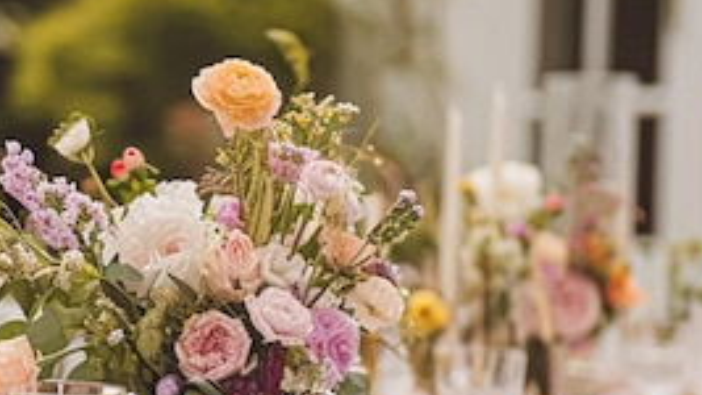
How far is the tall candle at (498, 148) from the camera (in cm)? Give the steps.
Endpoints: (499, 84), (494, 210)
Actual size ~ 14.5 cm
Size in pixels = sqrt((499 - 494)**2 + (210 - 84)**2) = 126 px
Focal length ~ 1940 px
Distance = focal length * actual size / size in pixels = 1940 * 14.5 / 126 = 223.3 cm
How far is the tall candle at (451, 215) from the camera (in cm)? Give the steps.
Endpoints: (456, 105), (445, 298)
Actual size ~ 21.2 cm
Size in pixels = sqrt((456 - 445)**2 + (298 - 105)**2) = 193 px
Distance = focal length * actual size / size in pixels = 1940 * 21.2 / 193 = 213.1 cm
